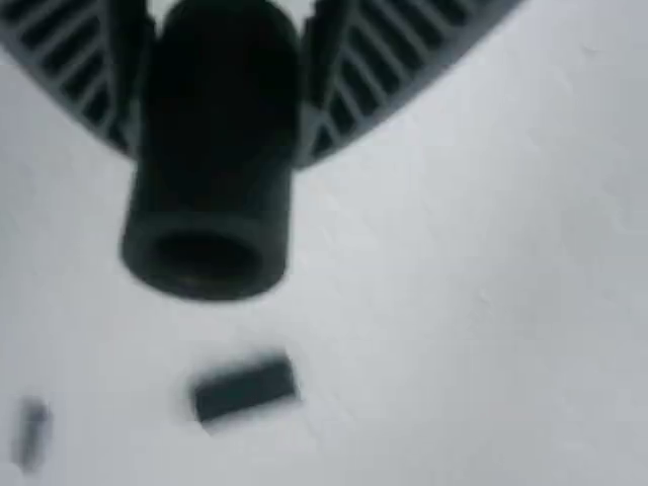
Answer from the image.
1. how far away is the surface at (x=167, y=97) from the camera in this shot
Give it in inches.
approx. 2.4 in
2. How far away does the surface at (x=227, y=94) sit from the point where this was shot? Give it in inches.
approx. 2.3 in
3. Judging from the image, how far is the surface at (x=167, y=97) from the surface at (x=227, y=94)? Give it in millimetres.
approx. 9 mm
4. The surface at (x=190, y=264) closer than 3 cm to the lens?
no
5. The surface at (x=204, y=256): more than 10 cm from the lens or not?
no
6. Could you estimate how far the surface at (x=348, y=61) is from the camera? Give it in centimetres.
approx. 5.3 cm
